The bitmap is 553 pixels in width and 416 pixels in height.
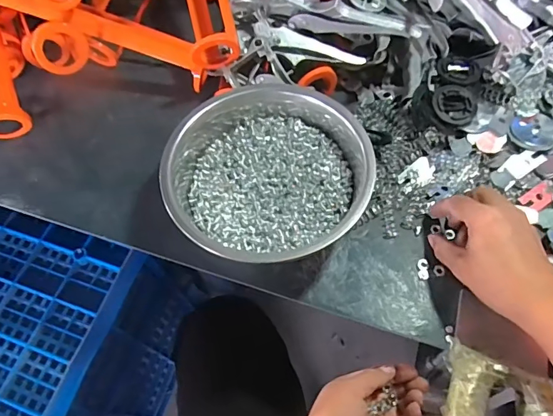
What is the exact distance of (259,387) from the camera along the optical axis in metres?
0.567

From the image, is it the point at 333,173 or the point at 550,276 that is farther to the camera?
the point at 333,173

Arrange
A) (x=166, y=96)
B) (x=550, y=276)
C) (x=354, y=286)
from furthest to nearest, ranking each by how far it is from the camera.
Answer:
1. (x=166, y=96)
2. (x=354, y=286)
3. (x=550, y=276)

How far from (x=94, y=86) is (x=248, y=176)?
10.14 inches

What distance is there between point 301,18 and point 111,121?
249 millimetres

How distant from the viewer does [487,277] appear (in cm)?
34.2

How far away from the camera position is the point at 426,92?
47.6 centimetres

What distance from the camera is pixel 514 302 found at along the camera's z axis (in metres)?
0.326

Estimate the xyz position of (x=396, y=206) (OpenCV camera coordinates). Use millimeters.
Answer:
(121, -2, 441)

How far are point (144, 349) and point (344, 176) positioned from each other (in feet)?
1.702

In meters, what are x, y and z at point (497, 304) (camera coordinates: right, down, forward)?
(0.170, 0.074, 0.336)

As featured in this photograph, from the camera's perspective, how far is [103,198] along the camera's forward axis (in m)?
0.463

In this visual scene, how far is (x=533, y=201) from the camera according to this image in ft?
1.434

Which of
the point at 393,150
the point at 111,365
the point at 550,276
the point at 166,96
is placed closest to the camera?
the point at 550,276

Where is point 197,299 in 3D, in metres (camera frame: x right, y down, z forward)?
(-0.158, 0.183, 0.873)

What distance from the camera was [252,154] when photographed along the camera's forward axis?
440 millimetres

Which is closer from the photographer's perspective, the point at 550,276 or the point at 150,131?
the point at 550,276

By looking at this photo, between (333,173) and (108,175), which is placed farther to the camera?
(108,175)

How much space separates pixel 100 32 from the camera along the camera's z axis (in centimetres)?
48.0

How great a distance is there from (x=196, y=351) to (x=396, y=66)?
43.9cm

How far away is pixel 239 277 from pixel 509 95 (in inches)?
14.09

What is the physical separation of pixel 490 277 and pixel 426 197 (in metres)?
0.124

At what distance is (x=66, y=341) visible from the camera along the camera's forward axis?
0.589 m
